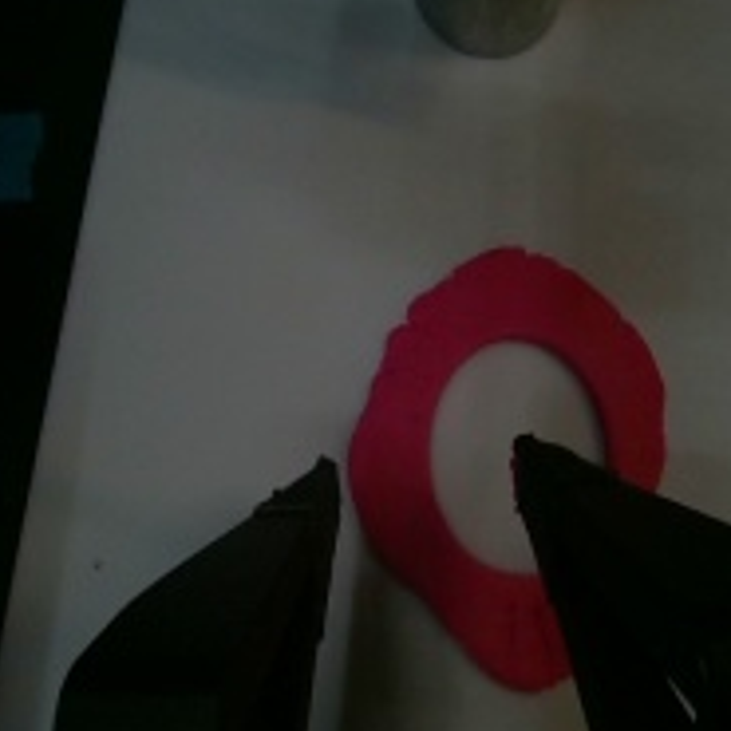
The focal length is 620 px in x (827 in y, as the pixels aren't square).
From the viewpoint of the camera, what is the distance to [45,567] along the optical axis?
0.189 metres

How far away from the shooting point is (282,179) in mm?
216

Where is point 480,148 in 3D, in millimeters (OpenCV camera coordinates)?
(41, -58, 217)

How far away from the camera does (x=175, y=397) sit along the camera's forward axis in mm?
200

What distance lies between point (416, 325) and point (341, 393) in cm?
2.9

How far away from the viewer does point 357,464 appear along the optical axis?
0.628 feet

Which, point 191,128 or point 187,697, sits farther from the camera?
point 191,128

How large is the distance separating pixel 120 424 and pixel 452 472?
0.104 meters

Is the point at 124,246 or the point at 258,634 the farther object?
the point at 124,246

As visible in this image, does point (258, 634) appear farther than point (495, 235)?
No

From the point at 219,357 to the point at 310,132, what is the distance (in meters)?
0.068

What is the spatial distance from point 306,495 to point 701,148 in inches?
7.01

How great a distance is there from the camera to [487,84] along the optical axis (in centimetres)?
22.1

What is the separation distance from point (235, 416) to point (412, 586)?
68 mm

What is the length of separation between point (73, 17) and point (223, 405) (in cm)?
12.3

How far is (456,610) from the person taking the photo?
7.09 inches

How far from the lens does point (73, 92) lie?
0.224 metres

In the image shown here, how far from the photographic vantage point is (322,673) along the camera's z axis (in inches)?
7.09

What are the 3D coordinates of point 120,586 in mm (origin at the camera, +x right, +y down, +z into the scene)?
(-72, 49, 188)

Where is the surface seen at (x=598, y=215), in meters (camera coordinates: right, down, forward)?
(0.081, -0.039, 0.208)

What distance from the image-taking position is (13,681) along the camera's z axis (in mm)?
183
